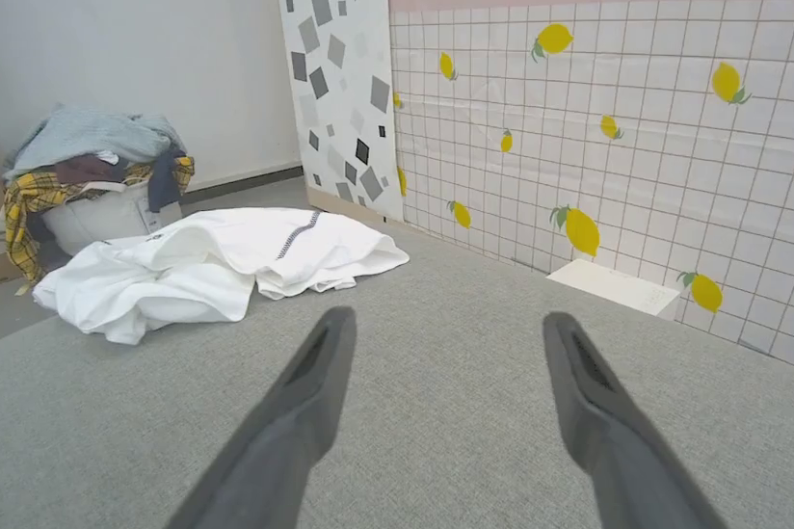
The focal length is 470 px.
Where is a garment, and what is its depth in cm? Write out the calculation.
Location: (211, 267)
Opposite edges: (56, 313), (361, 224)
Apparent span = √((361 - 56)² + (313 - 224)²) = 318 px
True span ≈ 27.2 cm
Depth = focal length · true span / apparent span = 470 · 27.2 / 318 = 40.2 cm
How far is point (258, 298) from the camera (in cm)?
45.2
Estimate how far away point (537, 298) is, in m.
0.441
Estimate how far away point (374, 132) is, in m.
1.346
